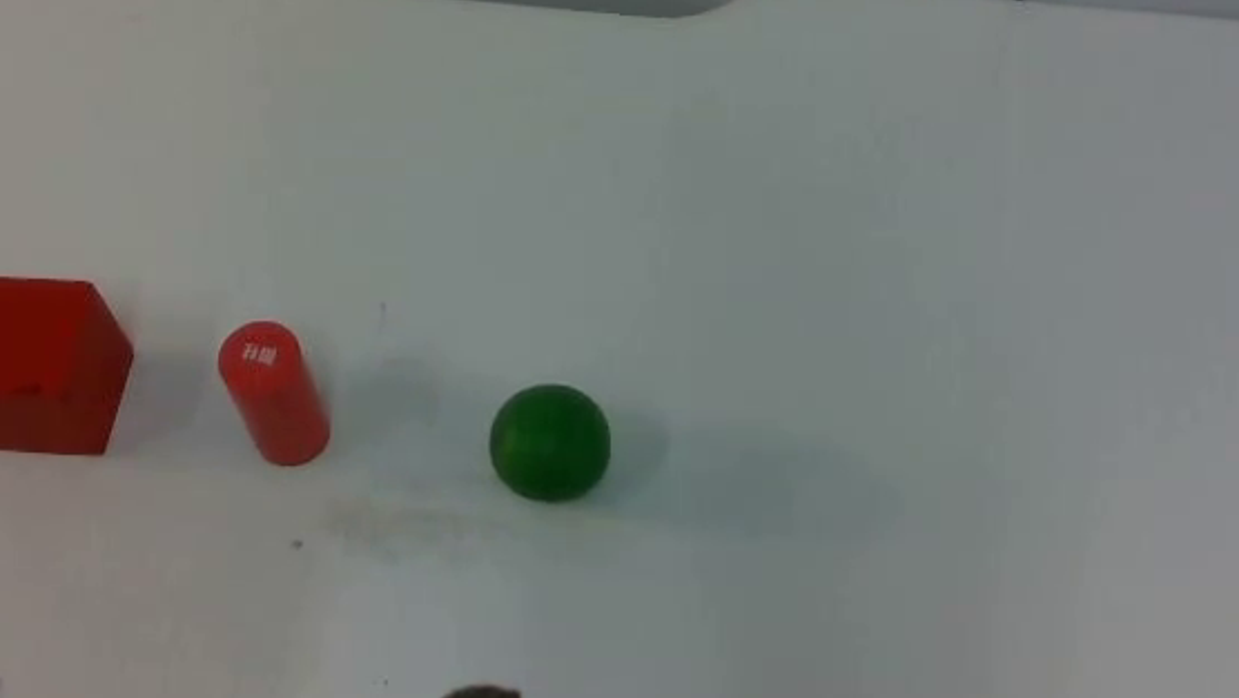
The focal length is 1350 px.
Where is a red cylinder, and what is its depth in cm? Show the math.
Location: (264, 371)
Opposite edges: (238, 411), (310, 375)
Size in the image = sqrt((310 - 238)^2 + (411 - 375)^2) = 80 px
True size ≈ 2.8 cm
Depth = focal length * true size / size in the image = 1350 * 2.8 / 80 = 47.2 cm
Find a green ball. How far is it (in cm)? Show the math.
Location: (551, 429)
Opposite edges: (491, 442), (609, 442)
Size in the image = 609 - 491 = 118 px
True size ≈ 4.3 cm
Depth = focal length * true size / size in the image = 1350 * 4.3 / 118 = 49.2 cm
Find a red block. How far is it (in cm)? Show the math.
Location: (32, 360)
Opposite edges: (22, 449), (34, 280)
Size in the image = sqrt((34 - 22)^2 + (449 - 280)^2) = 169 px
True size ≈ 6.5 cm
Depth = focal length * true size / size in the image = 1350 * 6.5 / 169 = 51.9 cm
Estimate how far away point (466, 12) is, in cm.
64.3
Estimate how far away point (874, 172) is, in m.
0.59
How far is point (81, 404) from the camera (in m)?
0.50
